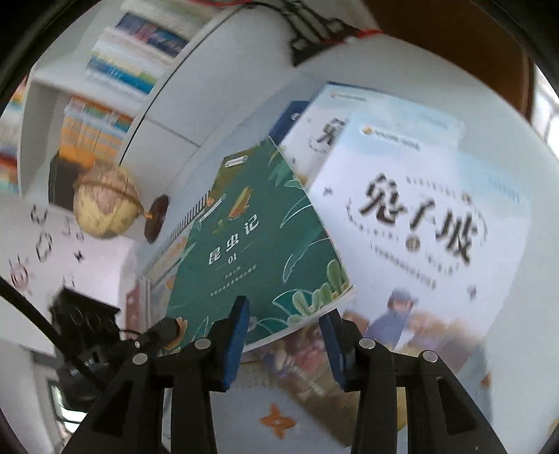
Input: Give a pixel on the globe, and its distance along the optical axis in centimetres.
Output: <105, 203>, 34.1 cm
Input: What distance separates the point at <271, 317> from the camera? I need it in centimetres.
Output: About 11.2 cm from the camera.
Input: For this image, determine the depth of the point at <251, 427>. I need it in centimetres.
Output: Somewhere near 17.6 cm.
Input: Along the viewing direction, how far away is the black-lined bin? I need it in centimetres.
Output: I can't see the black-lined bin here.
